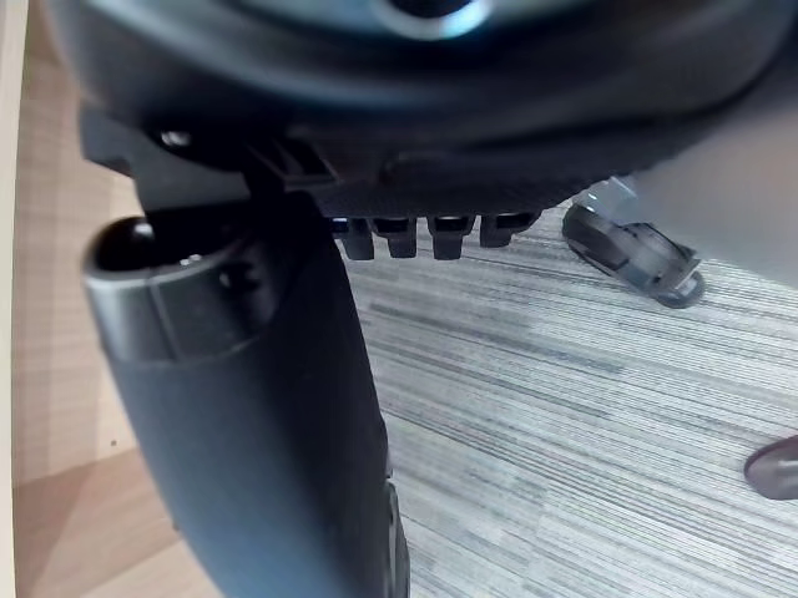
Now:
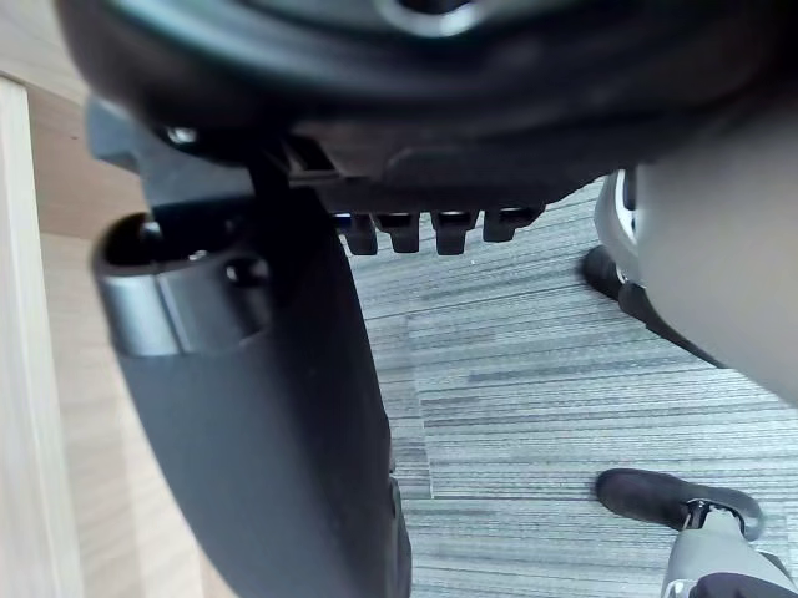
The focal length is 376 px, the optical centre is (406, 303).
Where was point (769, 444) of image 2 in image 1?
[555, 431]
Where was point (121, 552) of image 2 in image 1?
[86, 340]
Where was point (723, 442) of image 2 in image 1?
[522, 417]
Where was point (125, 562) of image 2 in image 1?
[87, 348]
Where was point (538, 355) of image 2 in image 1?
[420, 305]
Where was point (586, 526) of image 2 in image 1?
[409, 440]
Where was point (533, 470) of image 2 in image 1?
[388, 388]
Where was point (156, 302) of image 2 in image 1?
moved
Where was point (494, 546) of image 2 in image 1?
hidden
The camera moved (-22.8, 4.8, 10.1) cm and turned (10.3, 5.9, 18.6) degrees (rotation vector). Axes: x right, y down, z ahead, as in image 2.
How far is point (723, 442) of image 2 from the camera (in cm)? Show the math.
Same point in image 1: (522, 417)
Lens distortion: small
Corrected for the turn = (522, 417) rotated by (-10.3, -5.9, -18.6) degrees = (529, 450)
Disparity in x = 529 - 723 = -194 px
Pixels from centre = 529 - 406 = 123 px
Depth = (focal length * move right - pixels from centre * move ahead) / disparity = (376 * (-22.8) - 123 * 10.1) / (-194) = (-8572.8 - 1242.3) / (-194) = -9815.1 / (-194) = 50.6 cm
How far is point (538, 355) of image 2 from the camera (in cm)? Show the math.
Same point in image 1: (420, 305)
Lens distortion: small
Corrected for the turn = (420, 305) rotated by (-10.3, -5.9, -18.6) degrees = (393, 374)
Disparity in x = 393 - 538 = -145 px
Pixels from centre = 393 - 406 = -13 px
Depth = (focal length * move right - pixels from centre * move ahead) / disparity = (376 * (-22.8) - (-13) * 10.1) / (-145) = (-8572.8 - (-131.3)) / (-145) = -8441.5 / (-145) = 58.2 cm
